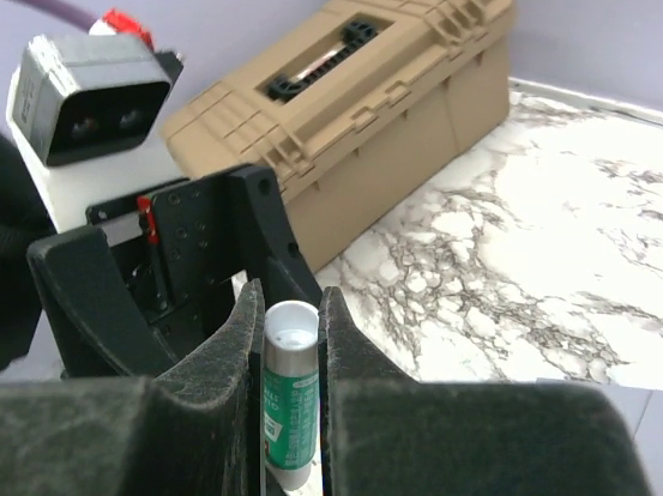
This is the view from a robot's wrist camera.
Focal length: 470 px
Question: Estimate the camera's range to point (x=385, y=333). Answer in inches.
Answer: 21.6 in

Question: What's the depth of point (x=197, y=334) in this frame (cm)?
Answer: 20.9 cm

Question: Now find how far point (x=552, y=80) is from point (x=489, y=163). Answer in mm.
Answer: 178 mm

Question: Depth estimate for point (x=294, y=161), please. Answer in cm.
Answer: 49.6 cm

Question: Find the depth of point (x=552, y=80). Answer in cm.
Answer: 69.4 cm

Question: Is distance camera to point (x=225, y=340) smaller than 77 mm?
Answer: no

